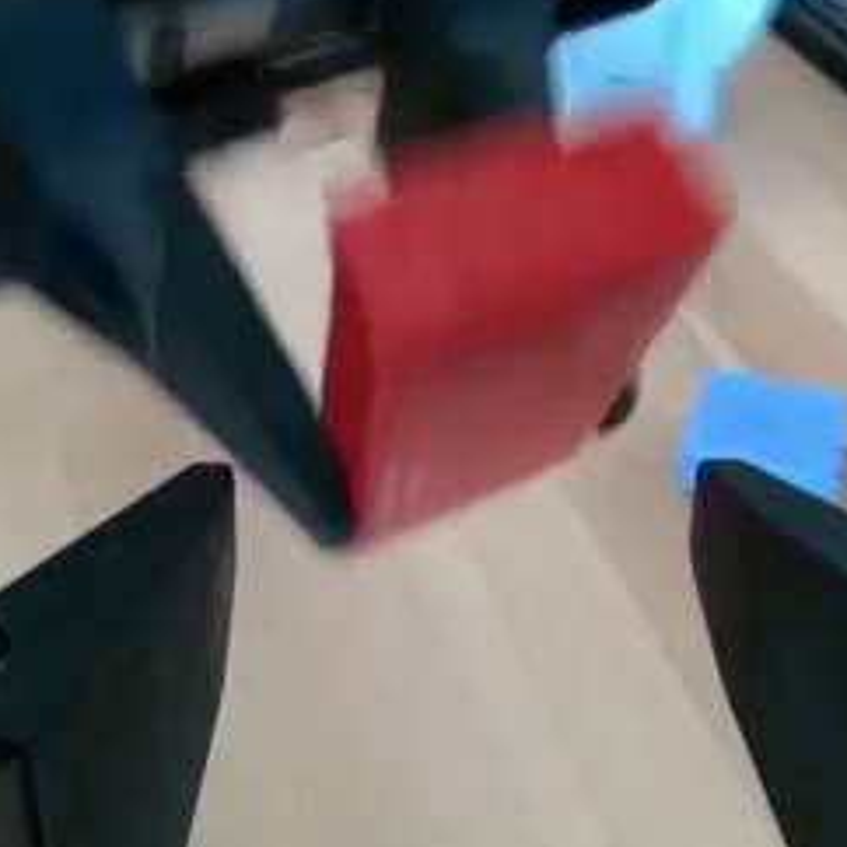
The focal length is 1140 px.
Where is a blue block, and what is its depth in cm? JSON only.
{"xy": [768, 425], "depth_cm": 42.2}
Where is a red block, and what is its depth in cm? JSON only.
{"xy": [519, 260], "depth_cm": 9.8}
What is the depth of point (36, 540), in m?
0.47
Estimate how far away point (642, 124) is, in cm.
10.5
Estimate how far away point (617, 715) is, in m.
0.38
